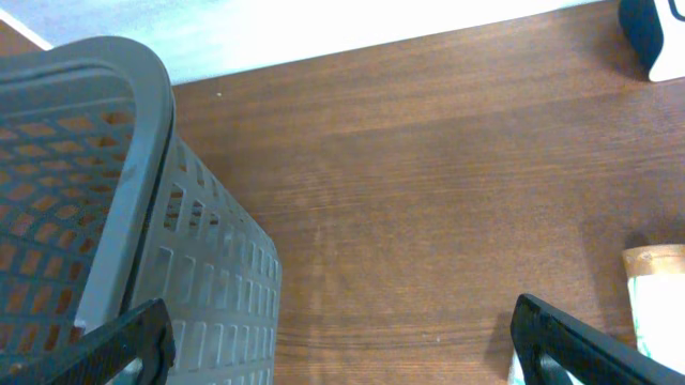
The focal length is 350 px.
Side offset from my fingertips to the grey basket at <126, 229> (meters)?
Estimate: 0.088 m to the left.
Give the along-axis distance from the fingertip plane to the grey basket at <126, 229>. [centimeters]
5.0 cm more.
